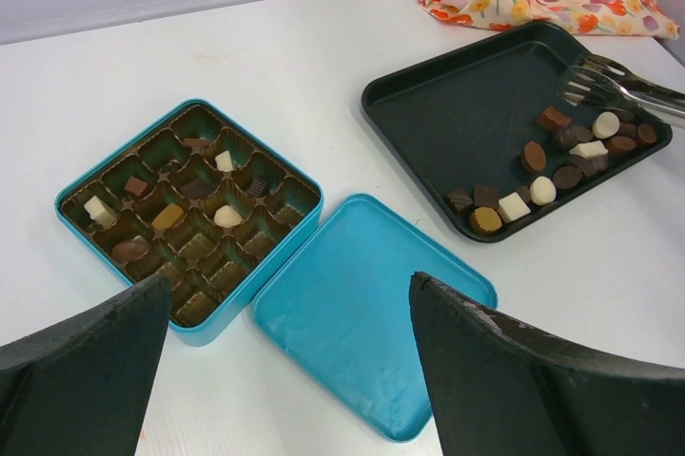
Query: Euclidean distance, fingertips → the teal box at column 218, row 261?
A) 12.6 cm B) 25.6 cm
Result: B)
